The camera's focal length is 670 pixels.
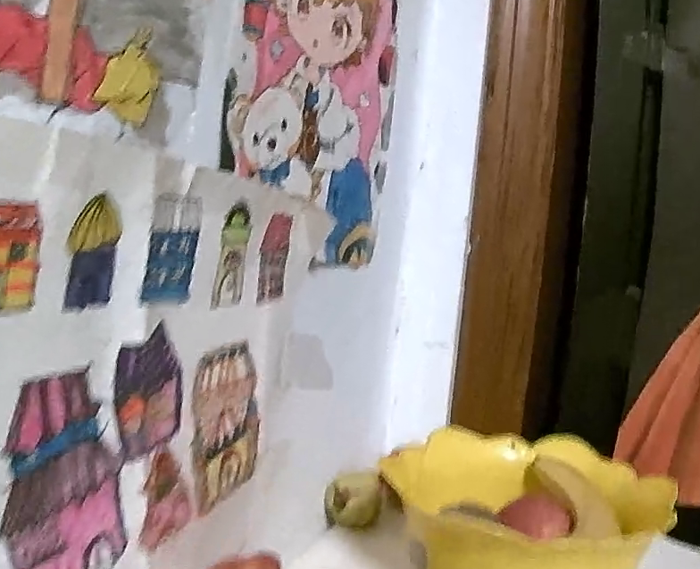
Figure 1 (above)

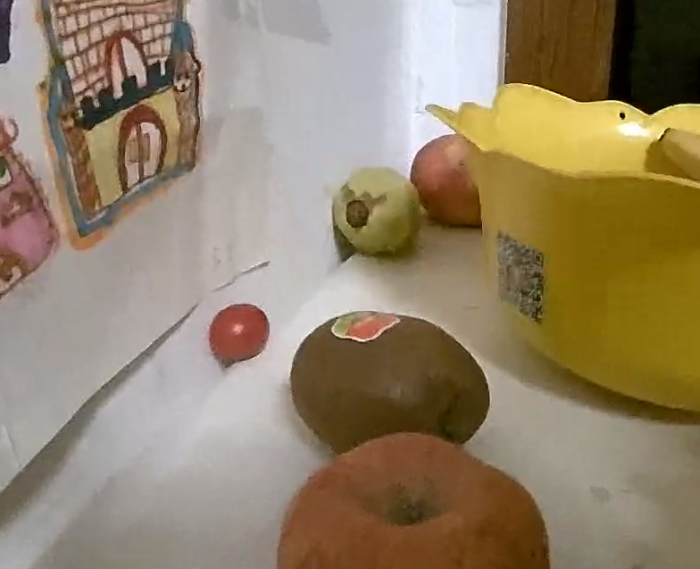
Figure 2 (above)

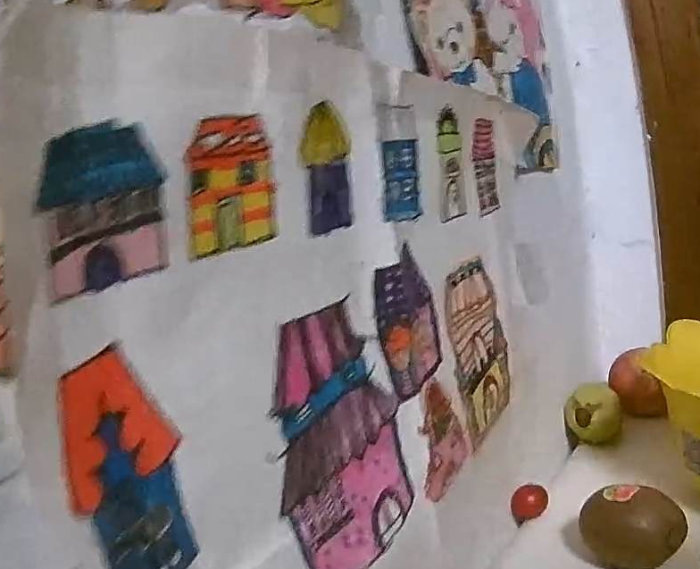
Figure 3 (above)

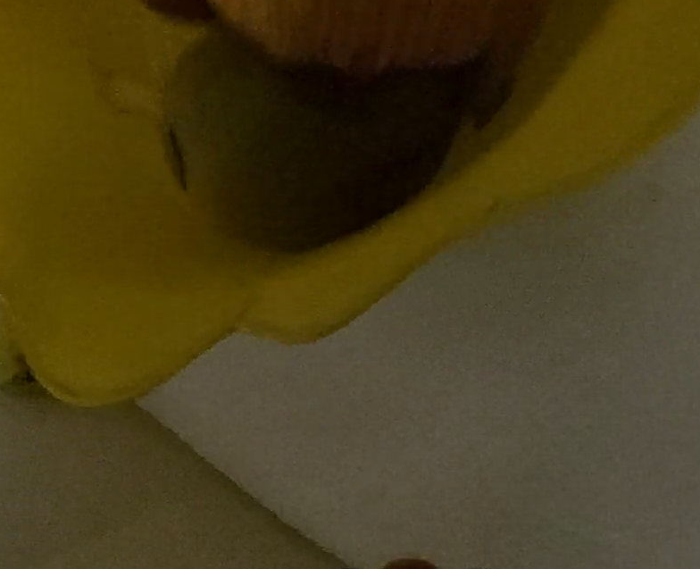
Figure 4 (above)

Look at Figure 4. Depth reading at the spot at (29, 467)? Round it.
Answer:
About 9 in from the camera.
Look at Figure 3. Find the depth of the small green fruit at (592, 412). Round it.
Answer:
Looks like 20 in.
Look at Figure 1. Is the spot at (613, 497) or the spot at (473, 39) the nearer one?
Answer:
The spot at (613, 497), by the look of it.
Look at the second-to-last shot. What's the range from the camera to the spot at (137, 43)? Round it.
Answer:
About 8 in from the camera.
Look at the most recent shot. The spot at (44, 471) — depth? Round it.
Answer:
It's about 9 in away.
